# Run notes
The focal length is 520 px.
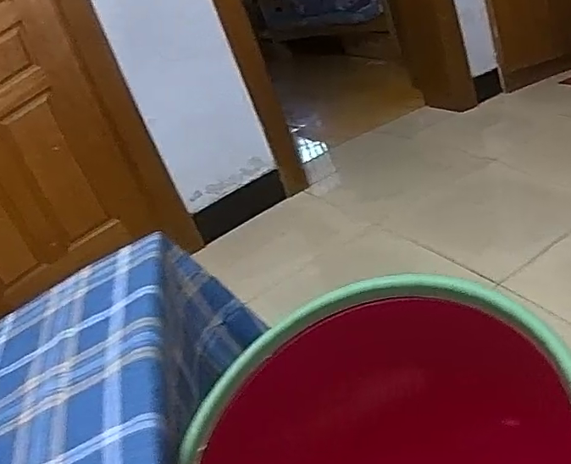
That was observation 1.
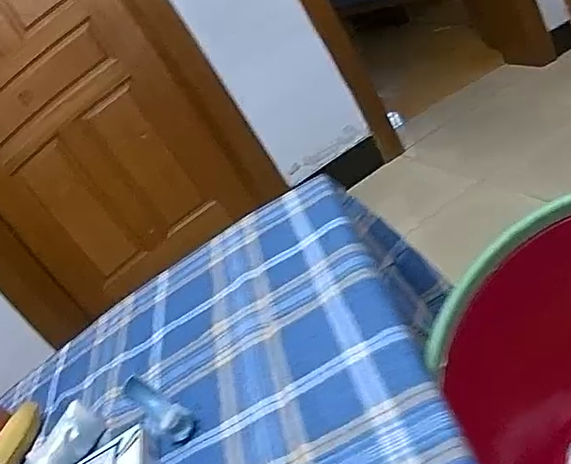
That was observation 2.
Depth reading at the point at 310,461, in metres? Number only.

0.23

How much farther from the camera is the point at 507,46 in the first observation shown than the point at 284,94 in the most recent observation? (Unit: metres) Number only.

0.45

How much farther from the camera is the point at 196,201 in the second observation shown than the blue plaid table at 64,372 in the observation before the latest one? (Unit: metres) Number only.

1.57

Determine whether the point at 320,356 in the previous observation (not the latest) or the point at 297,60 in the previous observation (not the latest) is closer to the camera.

point at 320,356 in the previous observation (not the latest)

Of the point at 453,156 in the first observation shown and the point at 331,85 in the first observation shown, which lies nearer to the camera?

point at 453,156 in the first observation shown

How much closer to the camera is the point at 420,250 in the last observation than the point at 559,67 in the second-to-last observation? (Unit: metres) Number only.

0.97

